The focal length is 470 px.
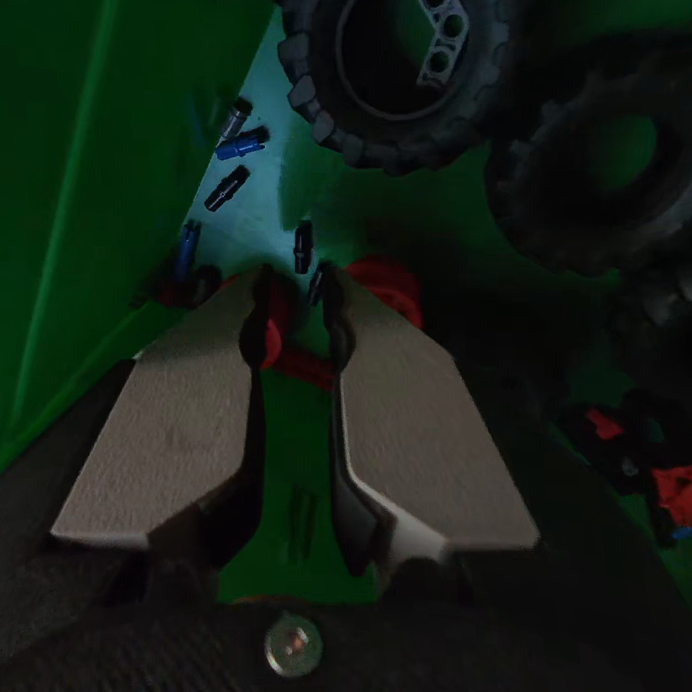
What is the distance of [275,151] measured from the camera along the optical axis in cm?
14.2

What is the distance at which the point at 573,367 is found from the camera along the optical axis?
0.602ft

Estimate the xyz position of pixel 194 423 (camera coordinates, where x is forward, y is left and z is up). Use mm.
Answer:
(80, 26, -13)

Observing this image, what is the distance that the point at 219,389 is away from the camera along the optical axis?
0.086 m

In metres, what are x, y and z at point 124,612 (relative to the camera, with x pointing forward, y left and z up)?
(0.052, 0.025, -0.029)

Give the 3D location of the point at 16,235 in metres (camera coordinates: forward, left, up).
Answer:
(0.071, 0.054, 0.018)

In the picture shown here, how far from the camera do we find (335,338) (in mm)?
107

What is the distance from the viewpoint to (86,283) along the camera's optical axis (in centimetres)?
10.8

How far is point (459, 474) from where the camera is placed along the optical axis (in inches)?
2.99

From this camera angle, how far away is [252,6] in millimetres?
104

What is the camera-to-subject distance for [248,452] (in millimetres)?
76

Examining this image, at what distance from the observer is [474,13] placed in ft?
0.302

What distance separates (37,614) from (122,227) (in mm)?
84
